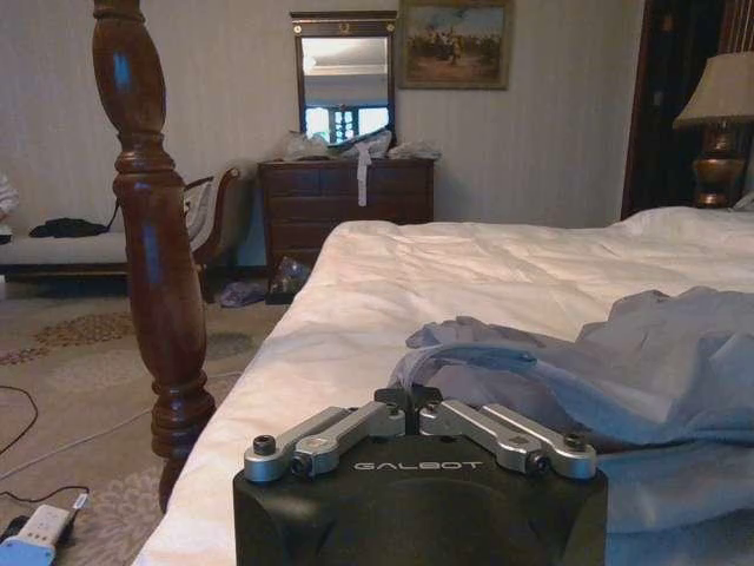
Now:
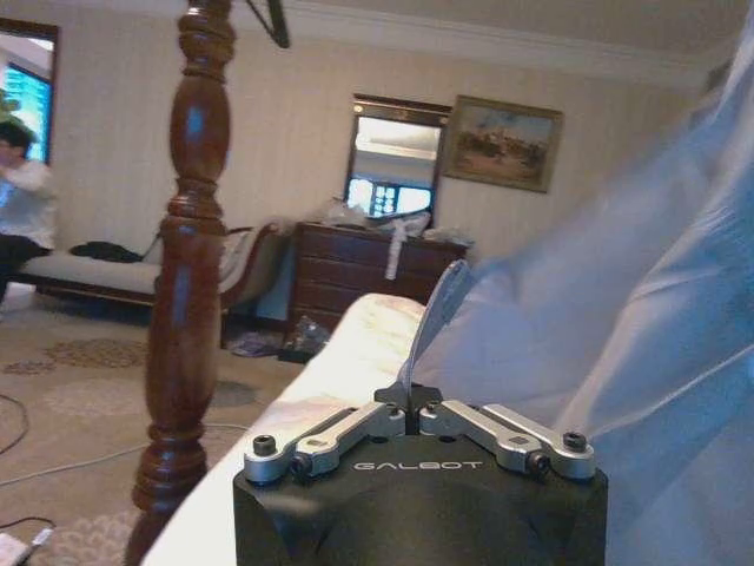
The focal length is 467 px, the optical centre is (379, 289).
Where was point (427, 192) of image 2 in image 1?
[384, 109]
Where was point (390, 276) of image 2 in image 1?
[361, 202]
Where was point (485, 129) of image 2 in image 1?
[435, 30]
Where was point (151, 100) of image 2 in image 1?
[72, 56]
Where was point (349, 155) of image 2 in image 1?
[298, 82]
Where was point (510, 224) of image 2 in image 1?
[474, 129]
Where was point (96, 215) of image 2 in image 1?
[47, 191]
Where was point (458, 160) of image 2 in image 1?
[412, 69]
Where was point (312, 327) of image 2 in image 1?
[294, 266]
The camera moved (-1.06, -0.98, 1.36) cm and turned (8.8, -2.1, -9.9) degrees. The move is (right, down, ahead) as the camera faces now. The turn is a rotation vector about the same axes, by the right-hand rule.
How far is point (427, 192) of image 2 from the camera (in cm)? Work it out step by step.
In image 1: (384, 109)
Lens distortion: small
Without the rotation = (384, 109) rotated by (-8.8, 2.1, 9.9) degrees = (424, 192)
Disparity in x = 424 − 427 = -3 px, too small to triangulate
Estimated depth ≈ 355.3 cm
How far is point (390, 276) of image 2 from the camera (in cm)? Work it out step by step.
In image 1: (361, 202)
Lens distortion: small
Without the rotation = (361, 202) rotated by (-8.8, 2.1, 9.9) degrees = (387, 274)
Disparity in x = 387 − 390 = -3 px, too small to triangulate
Estimated depth ≈ 312.4 cm
